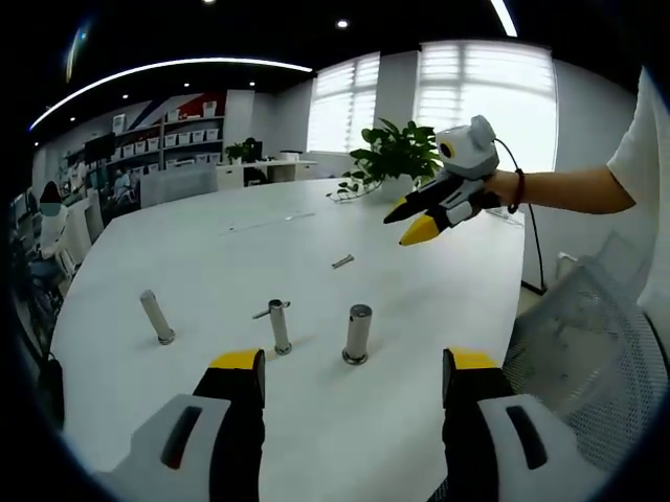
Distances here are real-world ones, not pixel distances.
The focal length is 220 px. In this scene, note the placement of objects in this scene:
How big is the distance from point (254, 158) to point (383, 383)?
12.440 ft

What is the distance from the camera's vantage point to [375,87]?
8.541ft

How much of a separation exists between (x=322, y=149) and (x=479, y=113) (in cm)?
279.6

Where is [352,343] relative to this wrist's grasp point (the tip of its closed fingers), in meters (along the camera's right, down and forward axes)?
(-0.002, 0.024, 0.082)

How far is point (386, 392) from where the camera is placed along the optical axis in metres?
0.178

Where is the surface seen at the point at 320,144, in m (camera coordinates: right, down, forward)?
(-0.547, -2.068, 3.758)

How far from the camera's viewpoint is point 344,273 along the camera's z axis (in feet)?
1.202

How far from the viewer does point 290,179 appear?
10.637 ft

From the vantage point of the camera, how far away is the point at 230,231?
482mm

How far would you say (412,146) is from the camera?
0.782 metres

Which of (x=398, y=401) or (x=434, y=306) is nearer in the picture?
(x=398, y=401)

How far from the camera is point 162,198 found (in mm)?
742

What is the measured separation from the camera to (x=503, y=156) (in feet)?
5.735

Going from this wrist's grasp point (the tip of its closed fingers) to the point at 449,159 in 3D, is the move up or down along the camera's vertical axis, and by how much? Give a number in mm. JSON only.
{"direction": "up", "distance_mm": 187}

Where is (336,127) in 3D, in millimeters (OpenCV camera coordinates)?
(-236, -2217, 3370)

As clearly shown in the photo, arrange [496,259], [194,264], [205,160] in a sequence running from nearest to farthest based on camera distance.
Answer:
[194,264]
[496,259]
[205,160]

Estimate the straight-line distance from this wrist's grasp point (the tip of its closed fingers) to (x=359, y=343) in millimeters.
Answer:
85

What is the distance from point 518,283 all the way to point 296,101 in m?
5.173

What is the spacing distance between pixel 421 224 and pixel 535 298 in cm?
238.3

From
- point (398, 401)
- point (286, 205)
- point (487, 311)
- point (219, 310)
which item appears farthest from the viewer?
point (286, 205)

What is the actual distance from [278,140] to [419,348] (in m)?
5.593

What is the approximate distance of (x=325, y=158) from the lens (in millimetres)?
3665

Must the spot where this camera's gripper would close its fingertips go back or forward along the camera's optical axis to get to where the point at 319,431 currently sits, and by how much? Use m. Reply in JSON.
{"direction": "forward", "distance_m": 0.022}

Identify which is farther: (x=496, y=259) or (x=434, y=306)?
(x=496, y=259)

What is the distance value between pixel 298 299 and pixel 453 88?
9.314 feet

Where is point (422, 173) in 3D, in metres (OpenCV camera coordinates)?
(0.290, -0.332, 0.818)

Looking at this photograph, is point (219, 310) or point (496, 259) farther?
point (496, 259)
